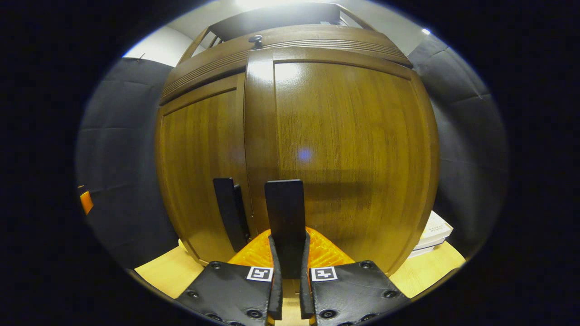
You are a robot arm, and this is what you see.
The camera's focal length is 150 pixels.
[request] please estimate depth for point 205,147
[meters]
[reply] 0.199 m
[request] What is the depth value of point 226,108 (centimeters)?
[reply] 18.4 cm
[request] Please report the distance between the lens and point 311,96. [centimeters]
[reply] 16.2 cm
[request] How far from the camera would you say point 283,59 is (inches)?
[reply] 6.2 in
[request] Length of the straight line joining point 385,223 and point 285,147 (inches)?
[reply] 7.7 in
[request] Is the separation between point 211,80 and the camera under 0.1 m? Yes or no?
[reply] No
